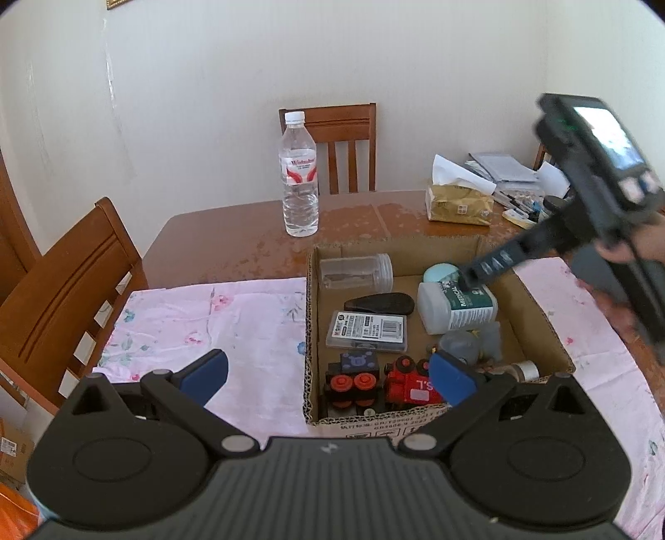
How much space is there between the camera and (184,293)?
43.1 cm

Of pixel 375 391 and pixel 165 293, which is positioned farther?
pixel 165 293

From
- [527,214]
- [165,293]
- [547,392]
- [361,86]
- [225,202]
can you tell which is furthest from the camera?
[225,202]

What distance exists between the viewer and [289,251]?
1.697 feet

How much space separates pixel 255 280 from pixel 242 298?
0.160ft

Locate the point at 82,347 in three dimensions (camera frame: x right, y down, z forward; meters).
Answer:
(-0.430, 0.118, 0.404)

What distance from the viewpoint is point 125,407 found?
64 mm

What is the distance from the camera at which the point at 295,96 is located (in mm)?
1056

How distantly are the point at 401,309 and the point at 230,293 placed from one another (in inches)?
9.35

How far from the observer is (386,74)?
1.027m

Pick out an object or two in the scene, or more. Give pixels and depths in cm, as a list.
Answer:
- pink floral cloth (216,320): 39.0 cm
- cardboard box (536,316): 27.8 cm
- desk (233,237): 56.6 cm

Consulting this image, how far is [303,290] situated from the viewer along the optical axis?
43.0 cm

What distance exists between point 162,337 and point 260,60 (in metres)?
1.086

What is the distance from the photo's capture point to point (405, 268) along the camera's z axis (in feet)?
1.386

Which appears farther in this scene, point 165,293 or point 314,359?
point 165,293

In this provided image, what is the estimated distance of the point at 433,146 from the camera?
4.056 ft

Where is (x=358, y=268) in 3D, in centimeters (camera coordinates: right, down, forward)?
(3.6, -1.4, 37.9)

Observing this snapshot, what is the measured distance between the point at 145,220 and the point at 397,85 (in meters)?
1.298
